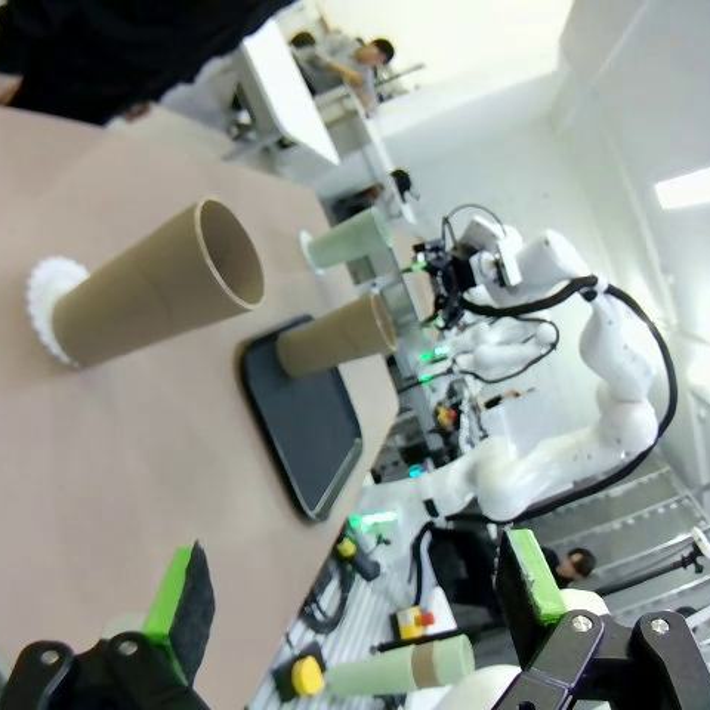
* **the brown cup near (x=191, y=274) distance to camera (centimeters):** 33.7
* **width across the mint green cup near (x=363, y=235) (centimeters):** 7.4
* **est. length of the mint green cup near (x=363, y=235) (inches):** 6.8
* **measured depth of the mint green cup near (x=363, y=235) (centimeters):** 101.9
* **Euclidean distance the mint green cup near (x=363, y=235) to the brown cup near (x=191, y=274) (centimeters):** 72.7
